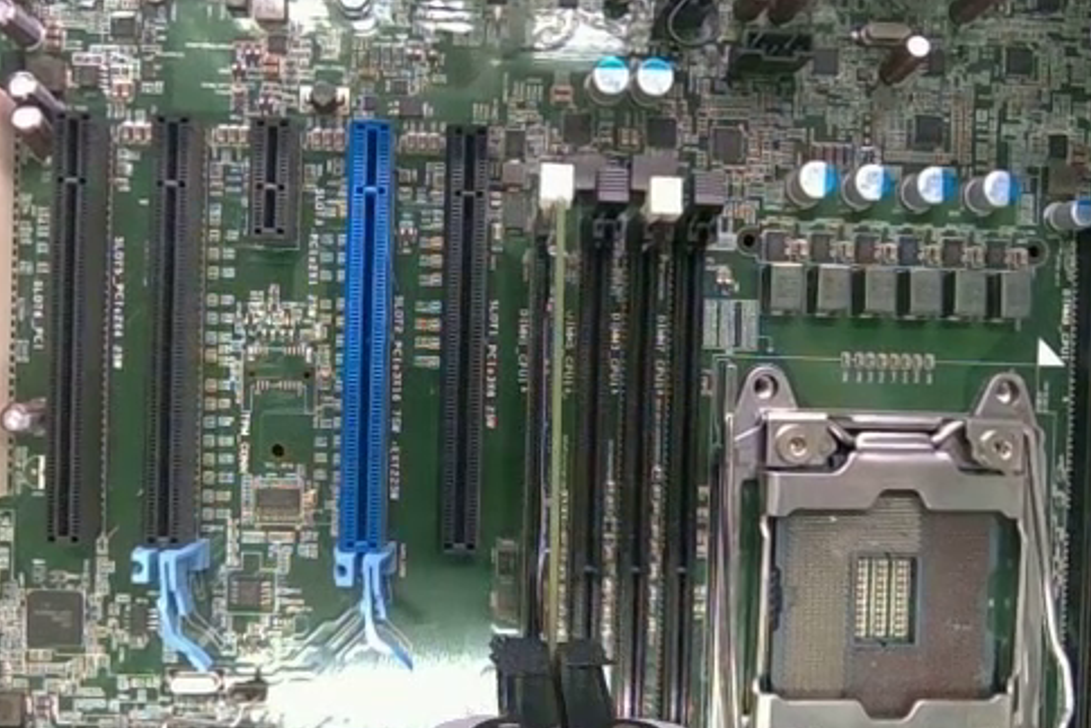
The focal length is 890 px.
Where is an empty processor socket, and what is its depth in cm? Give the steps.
Location: (891, 575)
Endpoints: (719, 583), (1048, 595)
Apparent span = sqrt((1048 - 719)^2 + (595 - 583)^2) = 329 px
True span ≈ 7.7 cm
Depth = focal length * true span / apparent span = 890 * 7.7 / 329 = 20.8 cm
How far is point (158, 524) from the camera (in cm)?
18.6
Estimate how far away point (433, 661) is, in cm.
19.6
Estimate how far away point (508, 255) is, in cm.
19.6
